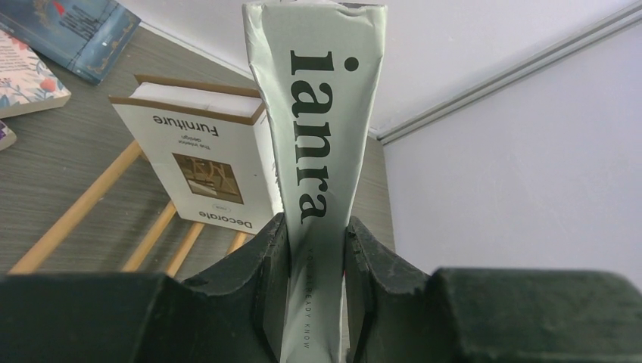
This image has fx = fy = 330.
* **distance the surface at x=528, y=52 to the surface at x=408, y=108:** 28.9 cm
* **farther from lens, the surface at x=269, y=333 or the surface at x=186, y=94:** the surface at x=186, y=94
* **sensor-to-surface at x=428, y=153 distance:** 88.1 cm
